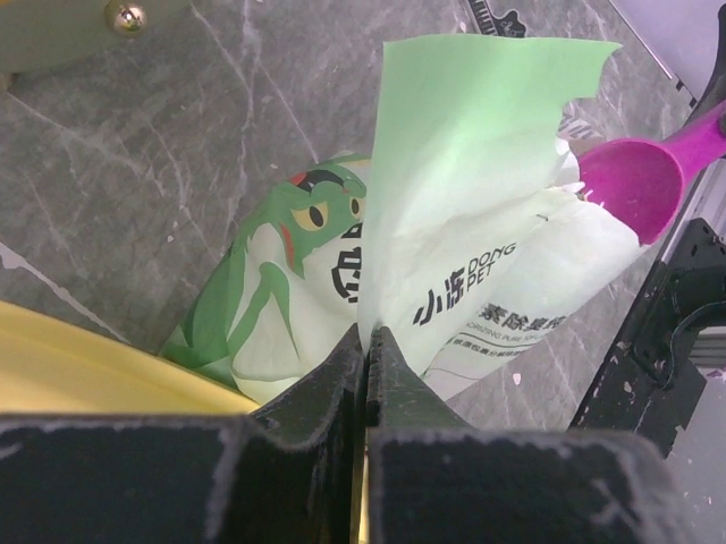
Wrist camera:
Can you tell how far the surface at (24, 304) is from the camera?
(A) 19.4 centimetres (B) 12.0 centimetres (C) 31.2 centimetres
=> (C)
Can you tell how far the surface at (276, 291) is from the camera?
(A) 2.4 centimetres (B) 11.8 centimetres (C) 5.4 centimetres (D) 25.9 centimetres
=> (D)
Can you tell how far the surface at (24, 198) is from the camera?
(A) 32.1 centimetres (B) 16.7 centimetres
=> (A)
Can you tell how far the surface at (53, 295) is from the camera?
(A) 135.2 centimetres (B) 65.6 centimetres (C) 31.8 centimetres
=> (C)
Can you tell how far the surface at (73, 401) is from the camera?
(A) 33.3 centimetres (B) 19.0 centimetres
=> (B)
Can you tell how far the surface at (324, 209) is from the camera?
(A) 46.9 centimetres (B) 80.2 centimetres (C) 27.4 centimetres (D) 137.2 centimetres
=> (C)
